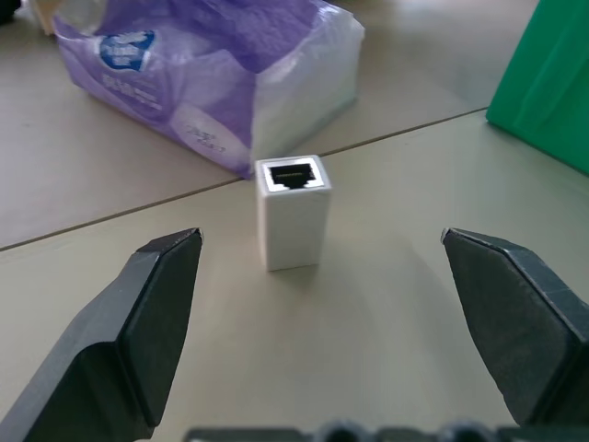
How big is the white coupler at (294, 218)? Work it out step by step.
True span ≈ 3.7 cm
Edges: (292, 157), (297, 266)
Span in the image = √((297 − 292)² + (266 − 157)²) = 109 px
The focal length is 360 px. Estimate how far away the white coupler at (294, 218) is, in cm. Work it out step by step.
Distance = focal length × true span / span in the image = 360 × 3.7 / 109 = 12.2 cm
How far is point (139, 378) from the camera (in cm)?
6.4
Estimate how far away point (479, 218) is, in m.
0.14
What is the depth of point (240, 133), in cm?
13.9
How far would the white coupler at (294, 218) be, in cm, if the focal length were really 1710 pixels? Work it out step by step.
Distance = focal length × true span / span in the image = 1710 × 3.7 / 109 = 58.0 cm
